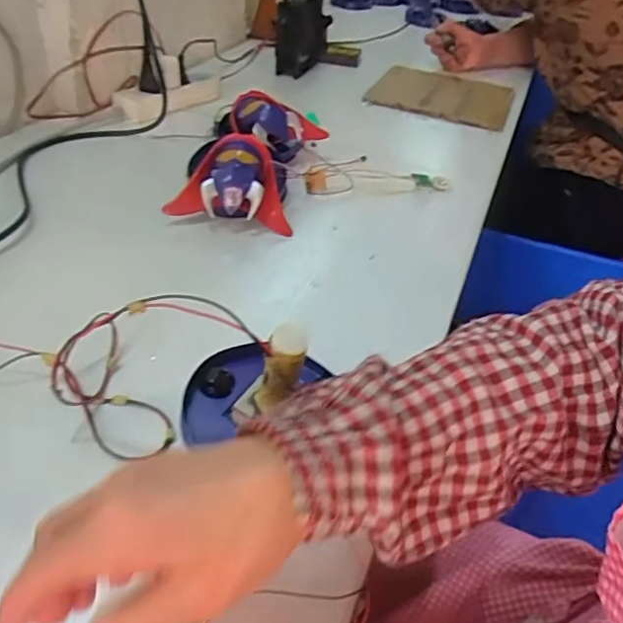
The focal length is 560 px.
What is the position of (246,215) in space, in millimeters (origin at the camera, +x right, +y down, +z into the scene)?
(-68, -100, 590)

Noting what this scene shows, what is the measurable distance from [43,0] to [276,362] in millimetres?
614

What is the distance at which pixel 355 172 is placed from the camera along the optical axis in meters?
0.685

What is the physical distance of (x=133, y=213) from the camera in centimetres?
61.5

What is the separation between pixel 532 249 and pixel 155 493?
761 mm

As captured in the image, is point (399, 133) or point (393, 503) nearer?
point (393, 503)

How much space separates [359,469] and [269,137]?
0.523 m

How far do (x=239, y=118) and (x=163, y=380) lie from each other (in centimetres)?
39.2

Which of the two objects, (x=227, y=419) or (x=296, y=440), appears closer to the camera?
(x=296, y=440)

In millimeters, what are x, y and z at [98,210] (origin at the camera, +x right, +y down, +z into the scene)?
(-235, -111, 618)

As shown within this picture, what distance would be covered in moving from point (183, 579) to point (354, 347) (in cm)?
40.1

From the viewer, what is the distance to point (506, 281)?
2.761 feet

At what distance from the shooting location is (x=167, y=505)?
0.206 metres

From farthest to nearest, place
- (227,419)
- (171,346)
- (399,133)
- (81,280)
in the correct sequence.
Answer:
1. (399,133)
2. (81,280)
3. (171,346)
4. (227,419)

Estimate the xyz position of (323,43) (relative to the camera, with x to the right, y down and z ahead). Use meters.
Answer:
(0.021, -0.488, 1.049)

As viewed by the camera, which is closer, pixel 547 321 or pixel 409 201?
pixel 547 321

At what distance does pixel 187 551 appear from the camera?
20.5 centimetres

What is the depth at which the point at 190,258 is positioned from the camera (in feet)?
1.875

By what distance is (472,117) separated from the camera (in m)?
0.942

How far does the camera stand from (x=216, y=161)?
575 mm

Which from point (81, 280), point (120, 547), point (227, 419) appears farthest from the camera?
point (81, 280)

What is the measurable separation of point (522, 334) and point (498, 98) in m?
0.832

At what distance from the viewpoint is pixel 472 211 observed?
669mm
